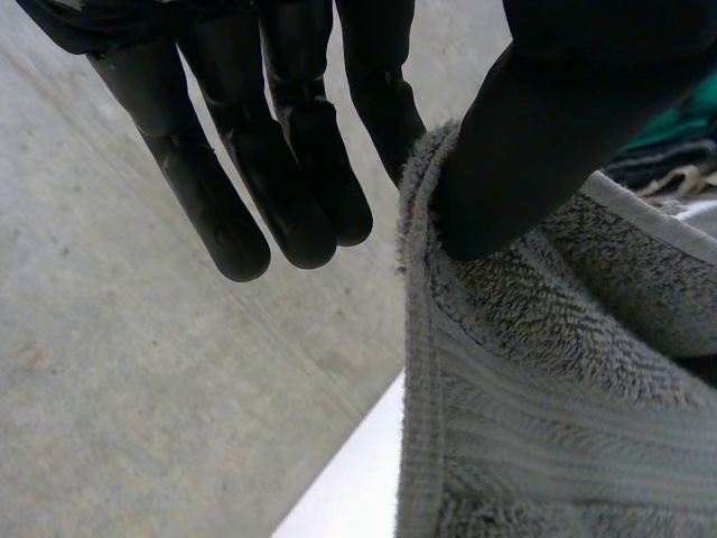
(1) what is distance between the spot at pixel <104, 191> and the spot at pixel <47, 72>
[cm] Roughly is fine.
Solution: 19 cm
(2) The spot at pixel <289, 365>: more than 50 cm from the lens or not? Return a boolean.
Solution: true
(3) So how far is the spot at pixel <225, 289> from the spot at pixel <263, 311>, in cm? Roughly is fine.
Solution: 7 cm
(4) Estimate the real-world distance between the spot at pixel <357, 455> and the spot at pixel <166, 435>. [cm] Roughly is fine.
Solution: 27 cm
